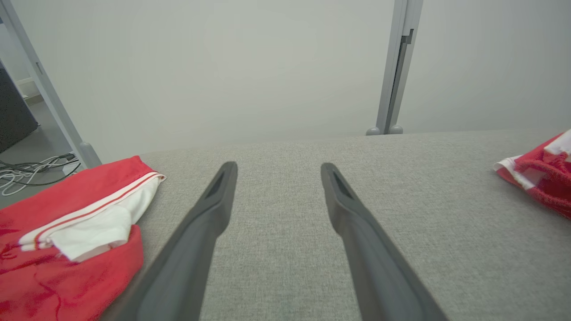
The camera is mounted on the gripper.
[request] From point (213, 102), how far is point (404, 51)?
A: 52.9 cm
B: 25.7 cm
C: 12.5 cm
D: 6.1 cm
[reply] A
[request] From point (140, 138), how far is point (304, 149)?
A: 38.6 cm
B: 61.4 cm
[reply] B
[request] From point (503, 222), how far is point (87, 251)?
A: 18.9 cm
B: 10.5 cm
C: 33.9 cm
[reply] C
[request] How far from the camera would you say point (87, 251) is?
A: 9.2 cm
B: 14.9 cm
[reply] B
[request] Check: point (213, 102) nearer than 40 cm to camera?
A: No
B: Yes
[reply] A
